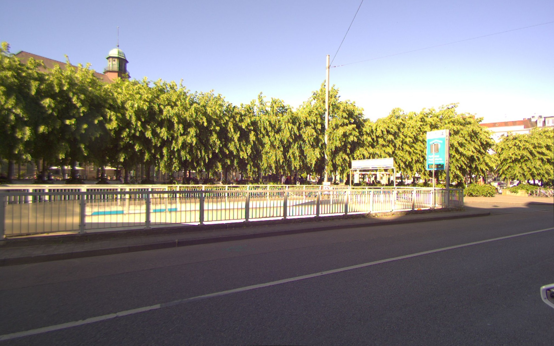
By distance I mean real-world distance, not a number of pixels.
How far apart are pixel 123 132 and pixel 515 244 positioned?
57.4ft

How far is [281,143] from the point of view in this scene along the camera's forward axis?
21855 mm

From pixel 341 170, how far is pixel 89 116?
17.1 meters

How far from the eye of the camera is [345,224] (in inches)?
370

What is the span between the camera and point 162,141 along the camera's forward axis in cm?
1931

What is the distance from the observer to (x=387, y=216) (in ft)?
35.9

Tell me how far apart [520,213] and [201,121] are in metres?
19.1

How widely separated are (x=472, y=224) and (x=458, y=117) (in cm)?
1836

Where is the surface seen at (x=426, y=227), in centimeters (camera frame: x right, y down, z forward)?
(477, 162, 918)

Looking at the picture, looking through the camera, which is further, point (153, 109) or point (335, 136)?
point (335, 136)

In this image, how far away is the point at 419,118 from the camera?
2434cm

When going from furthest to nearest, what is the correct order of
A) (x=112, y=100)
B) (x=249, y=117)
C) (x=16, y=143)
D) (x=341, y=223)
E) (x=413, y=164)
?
(x=413, y=164) > (x=249, y=117) > (x=112, y=100) > (x=16, y=143) > (x=341, y=223)

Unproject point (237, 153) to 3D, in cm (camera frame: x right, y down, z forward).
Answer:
(-304, -151, 2053)

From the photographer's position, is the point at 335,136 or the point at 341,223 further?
the point at 335,136

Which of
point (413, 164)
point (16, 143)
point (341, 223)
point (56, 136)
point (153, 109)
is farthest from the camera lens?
point (413, 164)

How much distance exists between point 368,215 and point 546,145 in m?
30.3

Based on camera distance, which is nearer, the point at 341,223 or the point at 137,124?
the point at 341,223

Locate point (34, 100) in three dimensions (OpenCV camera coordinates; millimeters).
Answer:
(-12561, -3667, 14572)

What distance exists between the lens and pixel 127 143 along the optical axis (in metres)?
17.4

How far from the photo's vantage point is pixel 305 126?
71.0 feet

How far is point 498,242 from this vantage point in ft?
22.6

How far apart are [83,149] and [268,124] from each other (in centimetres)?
1142

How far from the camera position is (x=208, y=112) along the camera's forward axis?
19.5 meters
